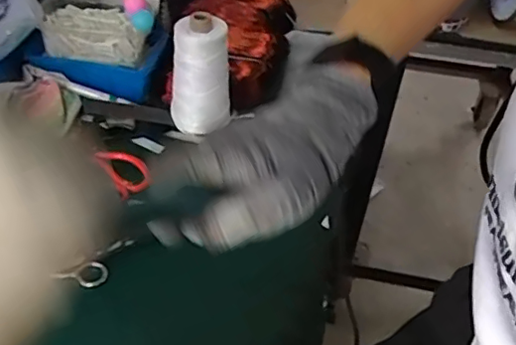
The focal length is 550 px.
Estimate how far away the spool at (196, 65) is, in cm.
76.8
